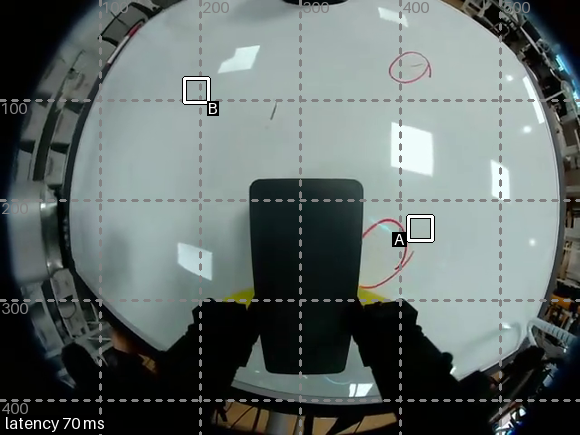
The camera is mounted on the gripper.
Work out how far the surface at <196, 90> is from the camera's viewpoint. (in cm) 11.7 centimeters
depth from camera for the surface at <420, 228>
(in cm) 10.6 centimeters
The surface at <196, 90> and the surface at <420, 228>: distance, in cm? 20.2 centimeters
